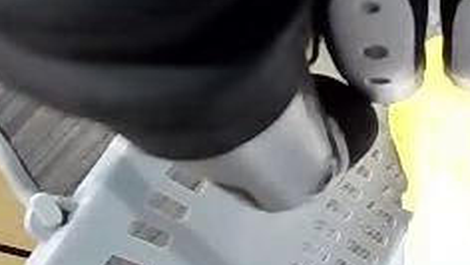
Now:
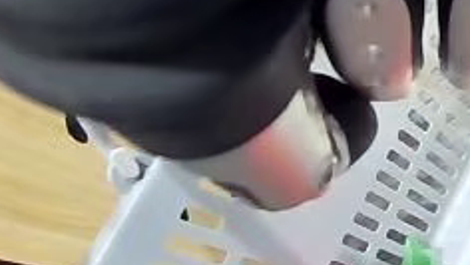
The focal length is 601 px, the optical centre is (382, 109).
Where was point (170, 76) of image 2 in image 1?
on the gripper
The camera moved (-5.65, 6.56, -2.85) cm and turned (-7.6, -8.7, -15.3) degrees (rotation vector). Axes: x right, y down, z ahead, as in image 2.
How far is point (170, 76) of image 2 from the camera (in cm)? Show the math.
Match in image 1: it moves with the camera, so can't triangulate
Estimated depth ≈ 6.8 cm
